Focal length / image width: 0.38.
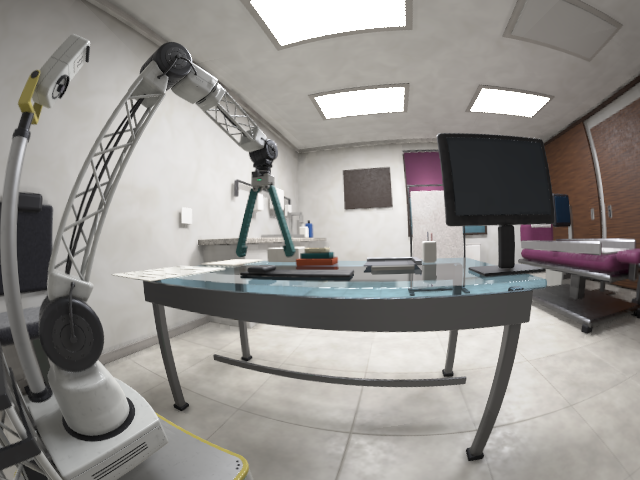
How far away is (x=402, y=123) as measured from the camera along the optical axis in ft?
13.033

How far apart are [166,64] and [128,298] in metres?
1.843

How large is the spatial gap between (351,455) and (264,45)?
10.875ft

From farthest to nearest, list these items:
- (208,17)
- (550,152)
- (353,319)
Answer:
(550,152), (208,17), (353,319)

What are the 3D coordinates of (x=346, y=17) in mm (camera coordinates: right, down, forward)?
(248, -2080, 1595)

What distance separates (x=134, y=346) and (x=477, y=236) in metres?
5.678

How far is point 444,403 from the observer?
3.202 feet

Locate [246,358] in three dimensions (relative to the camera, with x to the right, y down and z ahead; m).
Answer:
(-0.550, 0.887, 1.620)

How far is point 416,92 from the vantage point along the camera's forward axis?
290.8 centimetres

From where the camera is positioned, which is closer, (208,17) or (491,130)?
(208,17)

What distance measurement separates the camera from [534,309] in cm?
199.2

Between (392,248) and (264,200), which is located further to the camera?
(392,248)

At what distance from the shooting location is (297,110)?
3.548 meters

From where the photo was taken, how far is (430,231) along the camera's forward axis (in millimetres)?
3552

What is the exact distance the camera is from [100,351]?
0.991ft

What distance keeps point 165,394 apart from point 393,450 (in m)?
1.273

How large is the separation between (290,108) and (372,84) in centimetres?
135.7

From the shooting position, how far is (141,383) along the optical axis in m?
1.083

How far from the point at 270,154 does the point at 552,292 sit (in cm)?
351.8

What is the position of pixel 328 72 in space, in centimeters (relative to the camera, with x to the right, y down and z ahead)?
(10.7, -211.0, 256.7)

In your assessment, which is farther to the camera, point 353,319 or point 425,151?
point 425,151

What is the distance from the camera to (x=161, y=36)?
4.807 ft

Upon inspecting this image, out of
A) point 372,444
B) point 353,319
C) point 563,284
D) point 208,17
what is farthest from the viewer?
point 563,284
